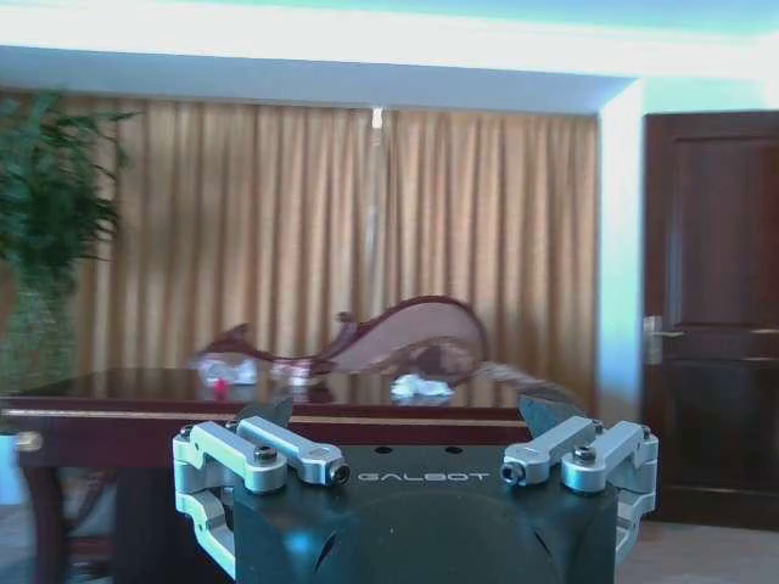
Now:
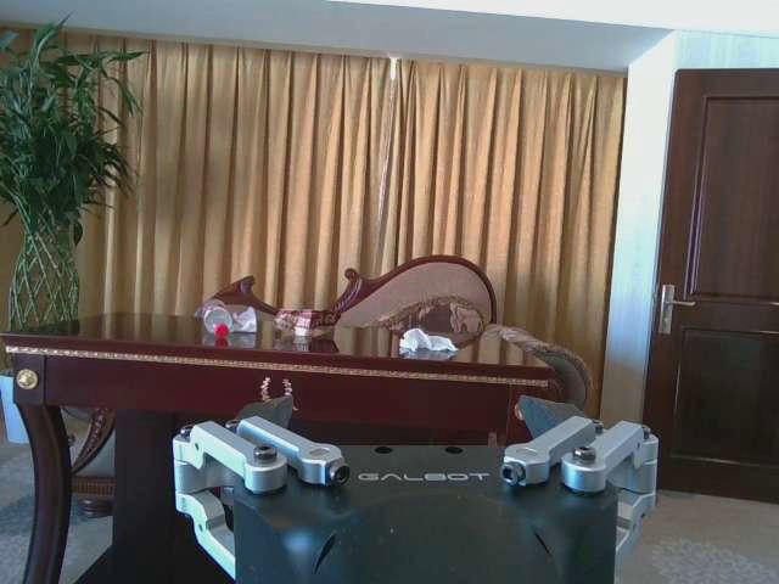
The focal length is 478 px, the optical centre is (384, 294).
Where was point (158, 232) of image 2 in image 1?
[151, 282]
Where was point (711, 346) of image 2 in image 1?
[699, 375]
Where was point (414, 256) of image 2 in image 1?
[404, 297]
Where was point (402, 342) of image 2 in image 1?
[396, 387]
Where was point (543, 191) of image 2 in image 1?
[527, 229]
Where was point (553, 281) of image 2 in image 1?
[542, 316]
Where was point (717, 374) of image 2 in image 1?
[708, 402]
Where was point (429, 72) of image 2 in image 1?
[411, 120]
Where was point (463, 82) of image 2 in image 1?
[444, 128]
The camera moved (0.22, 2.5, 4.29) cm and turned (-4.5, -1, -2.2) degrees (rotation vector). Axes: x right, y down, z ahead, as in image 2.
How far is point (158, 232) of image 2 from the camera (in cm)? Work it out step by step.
Same point in image 1: (151, 282)
Lens distortion: small
With the camera's turn undone = (151, 282) rotated by (4.5, 1, 2.2) degrees = (161, 236)
Shift in y = 236 - 232 = 4 px, too small to triangulate
Depth ≈ 309.4 cm
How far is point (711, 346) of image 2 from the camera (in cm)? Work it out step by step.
Same point in image 1: (699, 375)
Lens distortion: small
With the camera's turn undone = (699, 375) rotated by (4.5, 1, 2.2) degrees = (705, 350)
Shift in x = 705 - 711 = -6 px, too small to triangulate
Depth ≈ 222.6 cm
